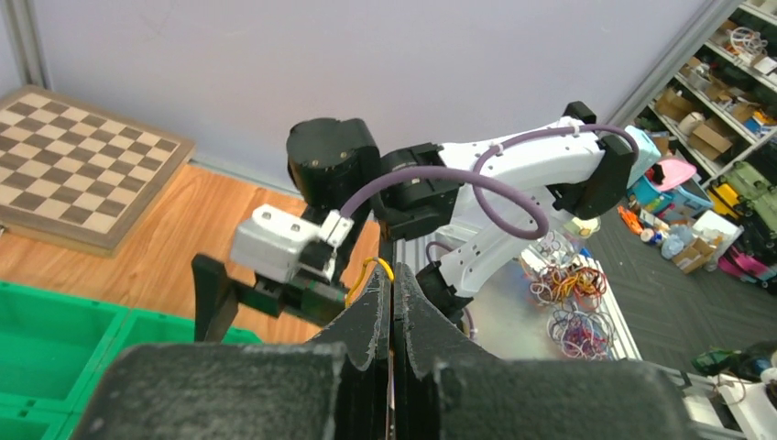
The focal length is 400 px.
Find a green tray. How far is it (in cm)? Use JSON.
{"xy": [60, 327], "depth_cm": 46.4}
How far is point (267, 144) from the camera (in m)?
0.816
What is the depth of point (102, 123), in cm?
70.4
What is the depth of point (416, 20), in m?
0.647
